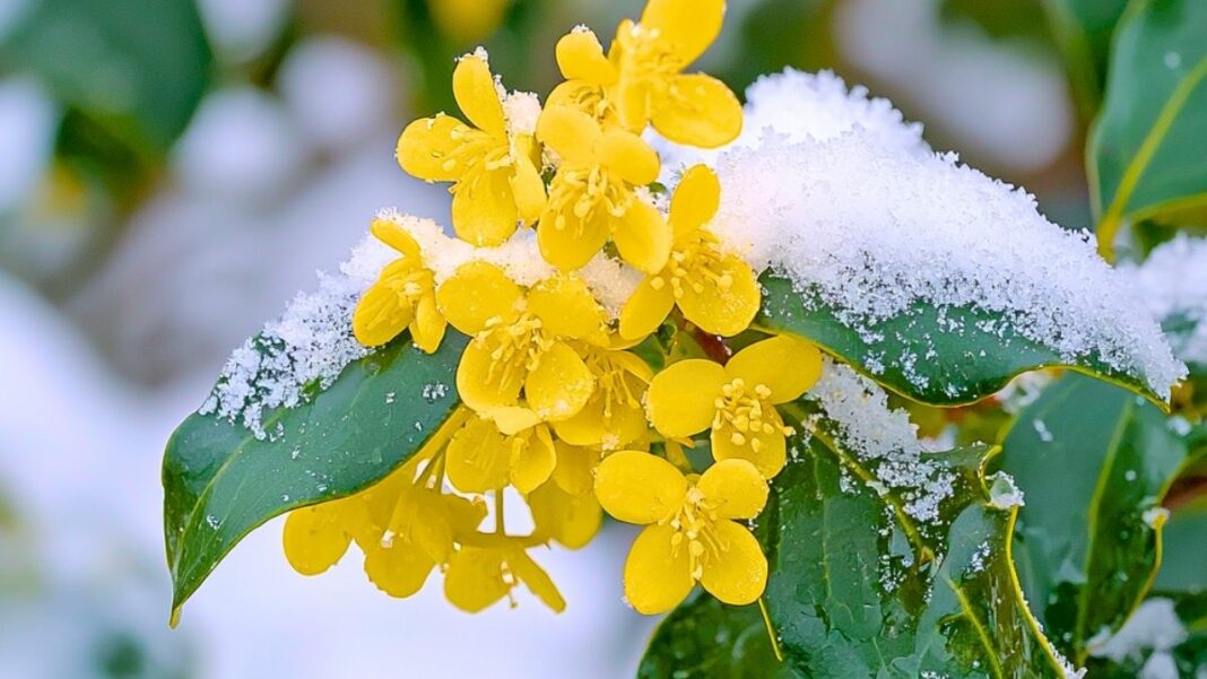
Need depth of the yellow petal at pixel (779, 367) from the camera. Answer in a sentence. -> The depth is 0.191 meters.
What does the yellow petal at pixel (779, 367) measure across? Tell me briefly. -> About 0.007 meters, judging by the image.
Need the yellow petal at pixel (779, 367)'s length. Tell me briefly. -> Around 0.010 meters long.
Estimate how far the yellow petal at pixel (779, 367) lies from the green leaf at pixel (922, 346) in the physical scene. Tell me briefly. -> 0.016 meters
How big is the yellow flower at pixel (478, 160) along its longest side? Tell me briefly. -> About 0.019 meters.
